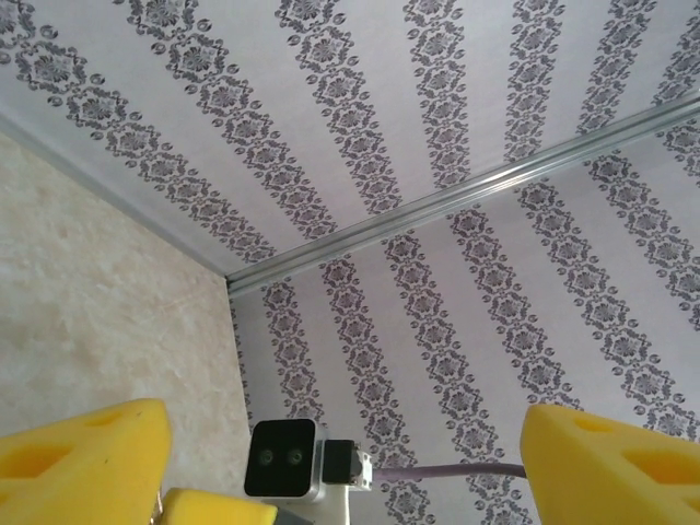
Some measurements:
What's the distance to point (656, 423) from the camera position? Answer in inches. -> 24.6
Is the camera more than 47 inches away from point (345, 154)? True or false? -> false
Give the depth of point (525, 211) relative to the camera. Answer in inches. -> 31.5
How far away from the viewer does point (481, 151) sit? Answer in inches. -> 30.0
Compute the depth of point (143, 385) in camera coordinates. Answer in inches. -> 19.8
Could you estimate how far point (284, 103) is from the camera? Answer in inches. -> 22.2
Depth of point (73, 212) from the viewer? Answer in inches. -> 19.5
